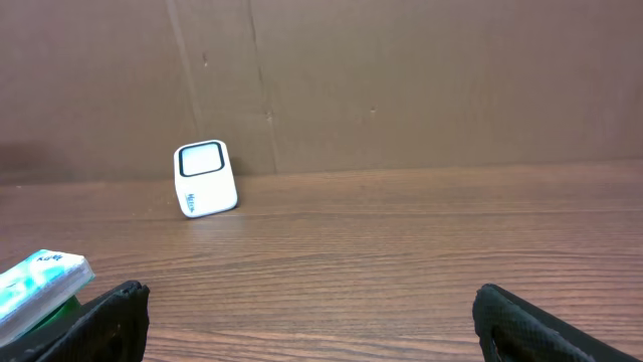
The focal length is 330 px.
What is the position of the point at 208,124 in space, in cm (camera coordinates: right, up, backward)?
(-21.5, 10.9, -63.6)

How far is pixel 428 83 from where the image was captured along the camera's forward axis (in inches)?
21.60

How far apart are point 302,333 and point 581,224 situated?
0.373 metres

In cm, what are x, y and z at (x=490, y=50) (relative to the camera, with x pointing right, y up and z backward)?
(27.4, 20.5, -51.4)

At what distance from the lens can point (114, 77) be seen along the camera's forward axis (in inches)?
24.42

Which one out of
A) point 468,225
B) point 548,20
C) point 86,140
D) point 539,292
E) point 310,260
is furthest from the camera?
point 86,140

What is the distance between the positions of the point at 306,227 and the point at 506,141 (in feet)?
1.275

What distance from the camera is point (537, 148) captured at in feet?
1.871

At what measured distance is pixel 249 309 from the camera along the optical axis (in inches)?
13.37

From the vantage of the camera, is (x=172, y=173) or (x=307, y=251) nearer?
(x=307, y=251)

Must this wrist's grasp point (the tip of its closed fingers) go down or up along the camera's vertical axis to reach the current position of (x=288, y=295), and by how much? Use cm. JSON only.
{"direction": "down", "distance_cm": 9.0}

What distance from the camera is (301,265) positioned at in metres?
0.394

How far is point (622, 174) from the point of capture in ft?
1.685

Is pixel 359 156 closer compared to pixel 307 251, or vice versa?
pixel 307 251

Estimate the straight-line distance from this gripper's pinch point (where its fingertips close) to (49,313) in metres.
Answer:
0.259

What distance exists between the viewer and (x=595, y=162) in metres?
0.564

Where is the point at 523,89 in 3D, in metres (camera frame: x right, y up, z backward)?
(0.338, 0.148, -0.532)

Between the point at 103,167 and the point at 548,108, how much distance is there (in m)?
0.882

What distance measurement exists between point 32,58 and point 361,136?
2.144 feet

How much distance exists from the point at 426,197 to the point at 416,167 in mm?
119

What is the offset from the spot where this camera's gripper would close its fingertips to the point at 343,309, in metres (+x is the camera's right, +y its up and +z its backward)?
(0.025, -0.095, -0.232)

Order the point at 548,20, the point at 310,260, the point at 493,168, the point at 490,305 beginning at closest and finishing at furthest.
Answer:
1. the point at 490,305
2. the point at 310,260
3. the point at 548,20
4. the point at 493,168

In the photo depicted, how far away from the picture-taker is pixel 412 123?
0.581 meters

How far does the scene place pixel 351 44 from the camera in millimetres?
538

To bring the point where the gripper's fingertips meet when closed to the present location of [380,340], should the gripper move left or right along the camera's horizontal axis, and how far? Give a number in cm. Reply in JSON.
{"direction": "right", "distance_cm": 5.5}

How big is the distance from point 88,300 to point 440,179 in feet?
1.748

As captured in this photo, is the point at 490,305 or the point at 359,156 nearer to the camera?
the point at 490,305
